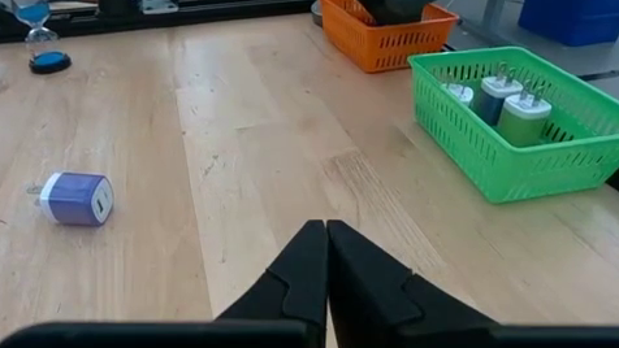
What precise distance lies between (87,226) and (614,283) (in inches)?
12.97

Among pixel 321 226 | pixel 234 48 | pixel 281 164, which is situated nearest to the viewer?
pixel 321 226

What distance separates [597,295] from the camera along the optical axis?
24.7 centimetres

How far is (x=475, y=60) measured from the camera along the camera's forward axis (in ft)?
1.266

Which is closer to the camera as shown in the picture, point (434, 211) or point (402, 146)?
point (434, 211)

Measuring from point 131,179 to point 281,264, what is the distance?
0.901 feet

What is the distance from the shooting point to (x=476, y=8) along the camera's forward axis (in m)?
3.165

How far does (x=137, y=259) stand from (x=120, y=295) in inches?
1.06

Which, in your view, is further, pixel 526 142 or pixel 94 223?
pixel 526 142

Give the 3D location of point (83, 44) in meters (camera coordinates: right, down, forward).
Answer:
(-0.305, -0.175, 0.543)

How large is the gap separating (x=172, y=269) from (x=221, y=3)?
0.509 m

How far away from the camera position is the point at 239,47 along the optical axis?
1.770ft

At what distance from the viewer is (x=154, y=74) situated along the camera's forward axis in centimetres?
47.1

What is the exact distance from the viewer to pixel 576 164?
28.7cm

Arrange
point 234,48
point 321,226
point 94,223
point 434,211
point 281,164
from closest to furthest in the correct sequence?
point 321,226, point 94,223, point 434,211, point 281,164, point 234,48

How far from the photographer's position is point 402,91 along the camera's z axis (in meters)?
0.442

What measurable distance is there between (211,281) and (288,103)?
0.222 m

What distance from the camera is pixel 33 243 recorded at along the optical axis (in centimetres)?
26.3

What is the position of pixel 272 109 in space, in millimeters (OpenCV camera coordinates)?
(-37, -63, 409)

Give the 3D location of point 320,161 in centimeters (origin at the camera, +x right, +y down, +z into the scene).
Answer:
(0.8, -1.0, 34.2)

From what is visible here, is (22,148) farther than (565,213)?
Yes

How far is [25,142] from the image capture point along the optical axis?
35.7 cm
